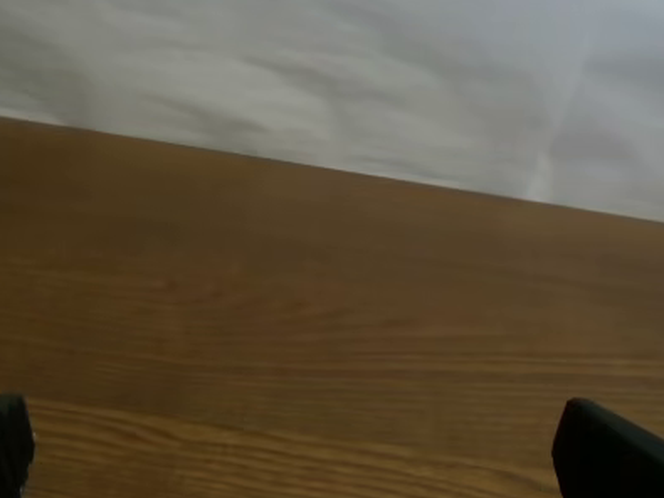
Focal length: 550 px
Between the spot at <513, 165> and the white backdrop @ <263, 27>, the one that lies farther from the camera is the spot at <513, 165>.
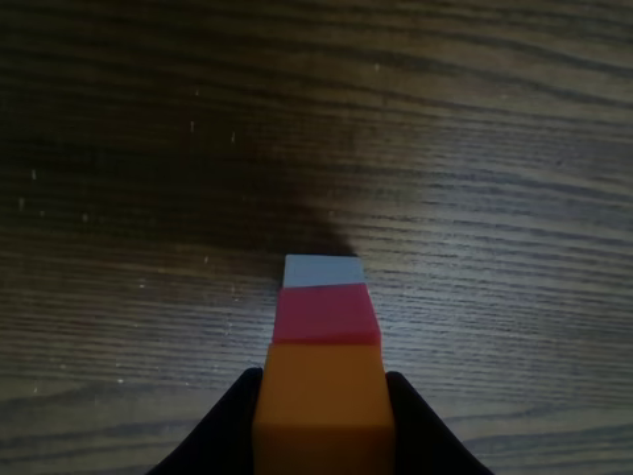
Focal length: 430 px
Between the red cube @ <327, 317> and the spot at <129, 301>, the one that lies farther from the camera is the spot at <129, 301>.
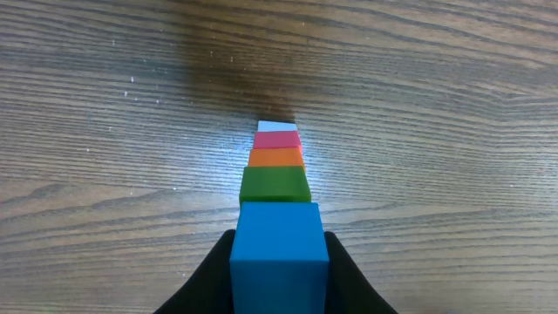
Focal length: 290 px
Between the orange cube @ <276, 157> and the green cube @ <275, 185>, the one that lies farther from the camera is the orange cube.
